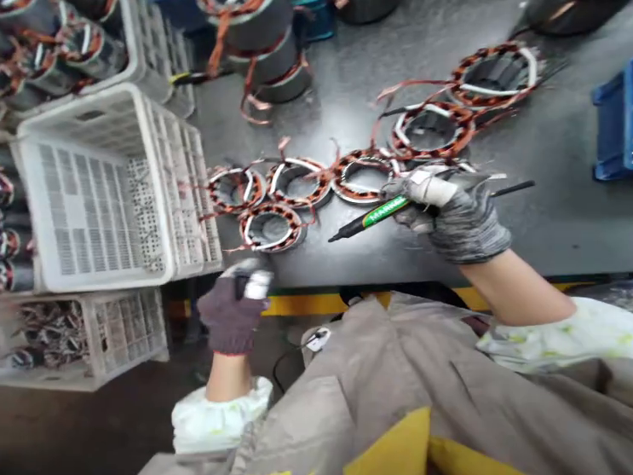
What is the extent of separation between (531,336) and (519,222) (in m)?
0.316

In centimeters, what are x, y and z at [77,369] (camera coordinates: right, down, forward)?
(-91.6, 67.0, 89.6)

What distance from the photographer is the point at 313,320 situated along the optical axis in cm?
122.0

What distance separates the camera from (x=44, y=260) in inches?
25.68

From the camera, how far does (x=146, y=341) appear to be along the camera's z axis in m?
0.964

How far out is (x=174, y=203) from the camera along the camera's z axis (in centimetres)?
62.5

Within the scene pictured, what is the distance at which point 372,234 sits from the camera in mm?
534

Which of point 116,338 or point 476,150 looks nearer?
point 476,150

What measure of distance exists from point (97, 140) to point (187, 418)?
101.7 cm

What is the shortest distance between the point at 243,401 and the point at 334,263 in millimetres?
333

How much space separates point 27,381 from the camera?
81.4 cm

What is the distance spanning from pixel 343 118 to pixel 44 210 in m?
0.830

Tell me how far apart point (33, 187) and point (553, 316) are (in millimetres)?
1099

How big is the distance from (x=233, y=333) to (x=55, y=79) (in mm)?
872

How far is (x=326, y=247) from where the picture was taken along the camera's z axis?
0.544 meters

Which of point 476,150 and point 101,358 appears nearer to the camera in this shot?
point 476,150

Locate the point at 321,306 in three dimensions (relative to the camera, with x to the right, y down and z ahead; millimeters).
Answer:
(18, 422, 1226)

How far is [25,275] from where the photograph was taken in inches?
25.80

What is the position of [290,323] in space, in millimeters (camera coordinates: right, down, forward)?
(-128, 540, 1251)

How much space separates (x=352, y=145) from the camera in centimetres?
56.4
